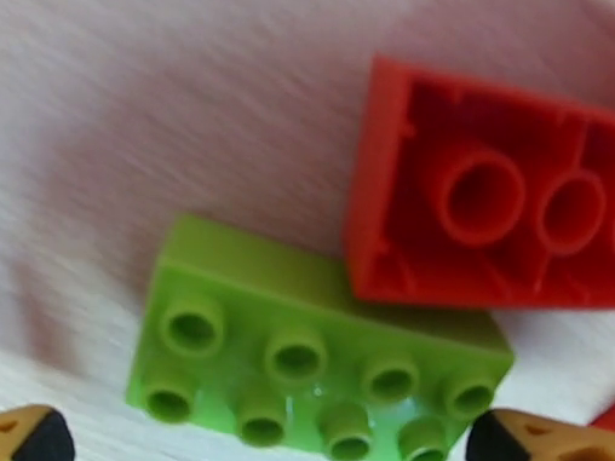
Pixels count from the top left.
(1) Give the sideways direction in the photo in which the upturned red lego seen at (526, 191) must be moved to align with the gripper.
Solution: Left.
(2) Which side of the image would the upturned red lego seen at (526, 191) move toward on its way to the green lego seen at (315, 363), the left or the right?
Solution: Left.
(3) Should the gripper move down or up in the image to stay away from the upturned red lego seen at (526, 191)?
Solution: Down.
